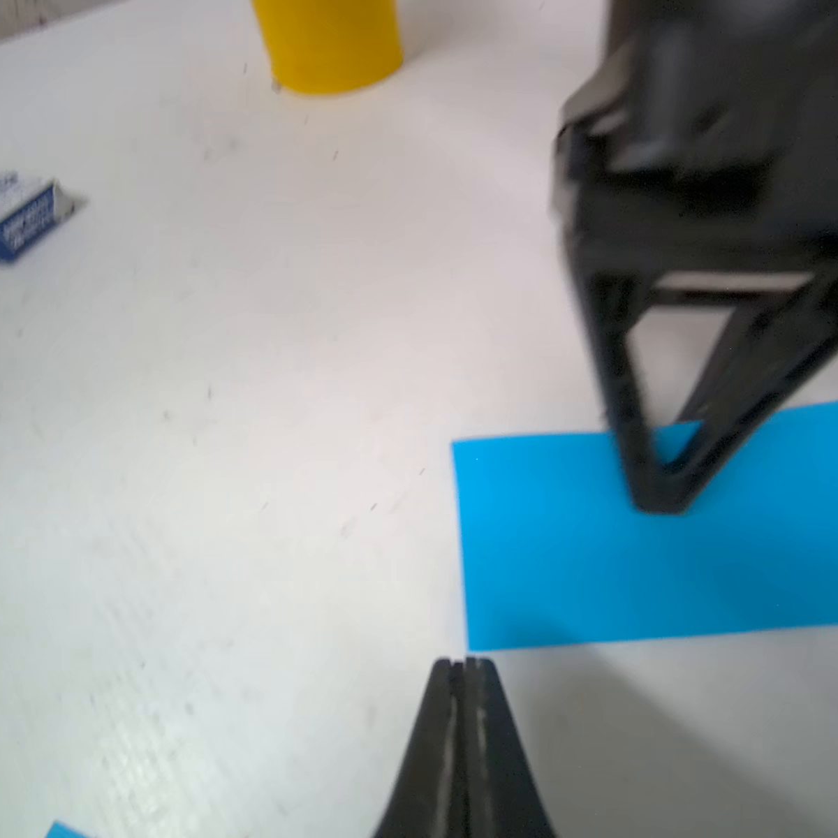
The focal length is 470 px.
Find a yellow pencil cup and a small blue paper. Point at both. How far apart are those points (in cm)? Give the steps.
Yellow pencil cup: at (331, 42), depth ≈ 28.1 cm
Small blue paper: at (582, 568), depth ≈ 13.8 cm
Difference across the image ≈ 27.4 cm
Depth difference = 28.1 − 13.8 = 14.3 cm
Straight-line distance = √(difference across the image² + depth difference²) = √(27.4² + 14.3²) = 30.9 cm
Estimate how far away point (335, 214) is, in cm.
23.5
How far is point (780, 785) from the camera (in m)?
0.111
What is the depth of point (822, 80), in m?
0.056
